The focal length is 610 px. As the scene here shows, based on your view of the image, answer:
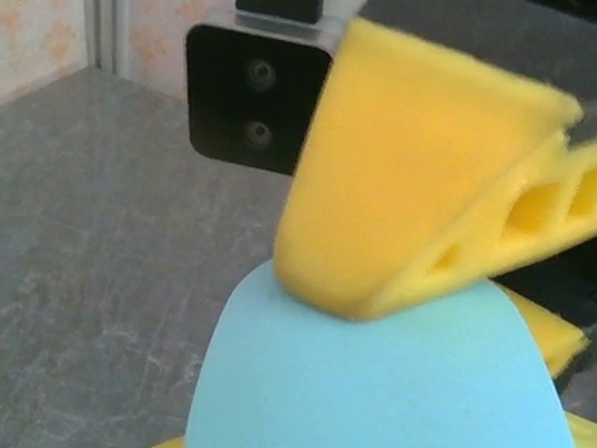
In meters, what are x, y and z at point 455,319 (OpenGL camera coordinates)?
(0.020, -0.012, -0.074)

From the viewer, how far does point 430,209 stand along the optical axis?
69 mm

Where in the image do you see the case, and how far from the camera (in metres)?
[379, 447], 0.056 metres

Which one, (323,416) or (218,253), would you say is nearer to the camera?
(323,416)

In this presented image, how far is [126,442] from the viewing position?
1.385 ft

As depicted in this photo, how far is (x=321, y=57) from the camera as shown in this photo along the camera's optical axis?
14.1cm

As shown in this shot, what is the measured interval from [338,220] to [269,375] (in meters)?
0.020

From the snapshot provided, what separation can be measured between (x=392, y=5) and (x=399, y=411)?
5.4cm

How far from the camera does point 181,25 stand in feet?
2.596

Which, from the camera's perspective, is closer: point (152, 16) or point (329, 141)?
point (329, 141)

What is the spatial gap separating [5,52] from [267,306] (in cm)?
74.4

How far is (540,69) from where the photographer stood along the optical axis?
0.229 ft

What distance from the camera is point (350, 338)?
7.0 cm

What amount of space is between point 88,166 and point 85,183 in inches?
1.12

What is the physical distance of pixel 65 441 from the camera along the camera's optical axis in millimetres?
416

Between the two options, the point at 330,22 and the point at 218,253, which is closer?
the point at 330,22

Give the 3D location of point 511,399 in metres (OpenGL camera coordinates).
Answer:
(0.022, -0.018, -0.061)

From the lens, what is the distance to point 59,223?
1.900ft
